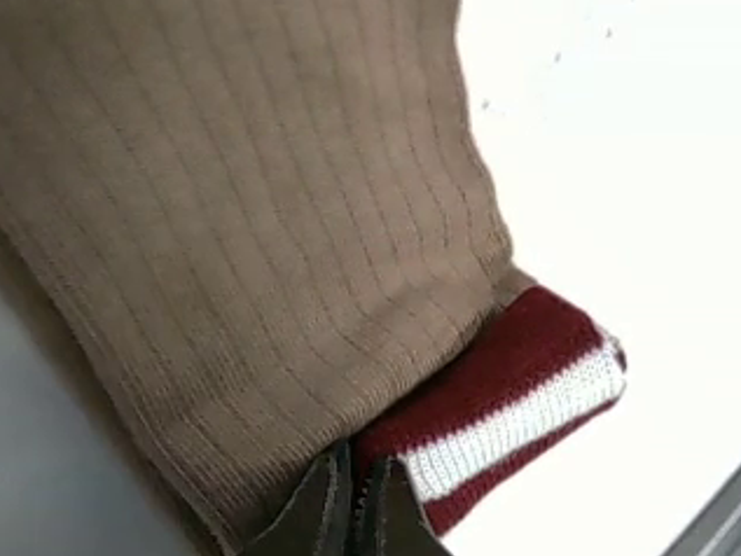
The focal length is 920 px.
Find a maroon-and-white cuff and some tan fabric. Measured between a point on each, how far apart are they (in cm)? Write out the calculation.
Maroon-and-white cuff: at (543, 370), depth: about 15.4 cm
Tan fabric: at (160, 19), depth: about 11.4 cm
Gap in the image plane: about 7.0 cm
Depth gap = 15.4 - 11.4 = 4.0 cm
Distance = sqrt(gap in the image plane^2 + depth gap^2) = sqrt(7.0^2 + 4.0^2) = 8.1 cm
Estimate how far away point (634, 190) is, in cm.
22.1
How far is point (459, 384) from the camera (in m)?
0.154
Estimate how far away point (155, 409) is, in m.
0.126
